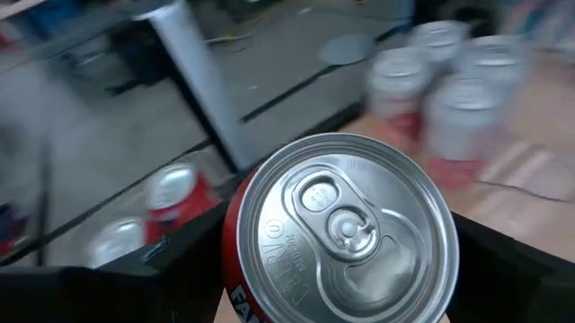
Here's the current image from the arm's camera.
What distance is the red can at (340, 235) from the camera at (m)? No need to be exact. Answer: 0.07
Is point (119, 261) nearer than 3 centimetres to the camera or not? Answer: No
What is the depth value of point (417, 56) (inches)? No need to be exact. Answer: 13
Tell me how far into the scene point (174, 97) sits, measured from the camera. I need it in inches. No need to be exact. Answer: 91
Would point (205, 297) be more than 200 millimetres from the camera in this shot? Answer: No
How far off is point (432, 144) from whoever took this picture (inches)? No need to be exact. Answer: 12
